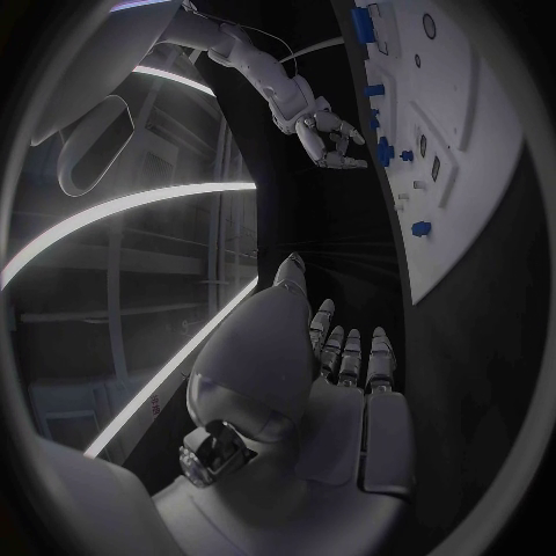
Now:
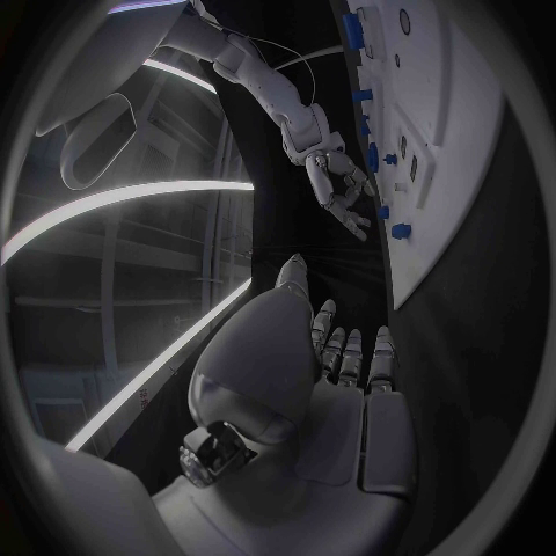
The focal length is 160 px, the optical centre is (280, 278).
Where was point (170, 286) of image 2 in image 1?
[177, 291]
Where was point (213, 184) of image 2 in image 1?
[214, 186]
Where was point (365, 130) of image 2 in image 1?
[374, 124]
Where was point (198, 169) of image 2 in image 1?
[199, 172]
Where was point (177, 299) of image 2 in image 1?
[184, 303]
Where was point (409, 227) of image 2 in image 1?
[429, 225]
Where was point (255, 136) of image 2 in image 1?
[256, 134]
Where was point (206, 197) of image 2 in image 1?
[208, 200]
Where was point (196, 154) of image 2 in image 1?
[195, 157]
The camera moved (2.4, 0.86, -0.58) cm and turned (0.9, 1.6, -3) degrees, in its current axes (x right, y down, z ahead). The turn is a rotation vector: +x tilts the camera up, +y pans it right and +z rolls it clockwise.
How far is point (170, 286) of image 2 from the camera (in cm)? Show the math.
Match in image 1: (177, 291)
Lens distortion: too large to triangulate
Depth: about 186.5 cm
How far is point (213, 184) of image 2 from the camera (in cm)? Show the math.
Match in image 1: (214, 186)
Lens distortion: too large to triangulate
Depth: about 183.9 cm
